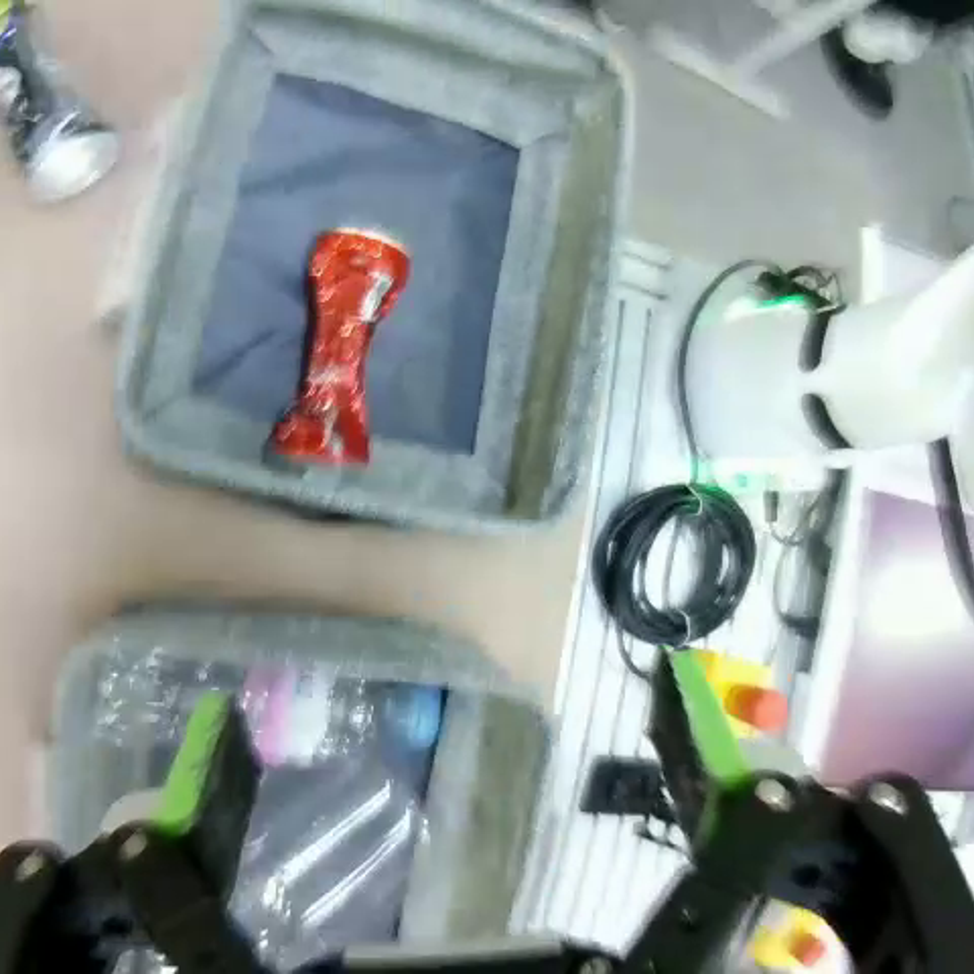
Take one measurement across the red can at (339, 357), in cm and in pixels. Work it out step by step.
True size ≈ 11.7 cm
Edges: (317, 463), (366, 230)
Size in pixels = √((366 − 317)² + (463 − 230)²) = 238 px
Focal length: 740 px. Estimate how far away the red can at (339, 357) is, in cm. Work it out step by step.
Depth = focal length × true size ÷ size in pixels = 740 × 11.7 ÷ 238 = 36.4 cm
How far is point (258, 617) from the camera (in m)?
0.330
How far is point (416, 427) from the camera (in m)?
0.406
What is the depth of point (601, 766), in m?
0.617
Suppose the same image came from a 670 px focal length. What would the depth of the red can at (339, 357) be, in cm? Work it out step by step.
Depth = focal length × true size ÷ size in pixels = 670 × 11.7 ÷ 238 = 32.9 cm
